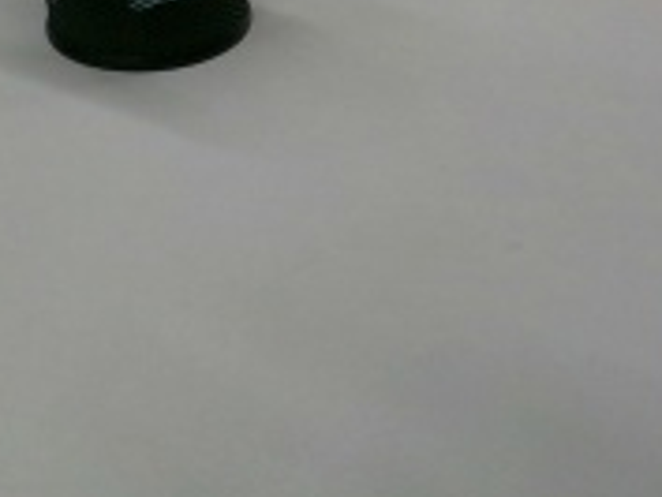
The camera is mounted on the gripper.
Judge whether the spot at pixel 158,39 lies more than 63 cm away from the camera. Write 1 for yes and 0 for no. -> 0
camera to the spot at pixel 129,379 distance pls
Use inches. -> The camera is 7.5 in from the spot at pixel 129,379.
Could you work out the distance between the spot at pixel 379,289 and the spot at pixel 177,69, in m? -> Approximately 0.130 m.
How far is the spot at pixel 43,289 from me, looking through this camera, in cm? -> About 20.8 cm from the camera.
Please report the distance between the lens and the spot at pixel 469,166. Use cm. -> It's 25.9 cm away.
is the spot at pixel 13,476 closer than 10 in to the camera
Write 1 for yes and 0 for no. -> 1
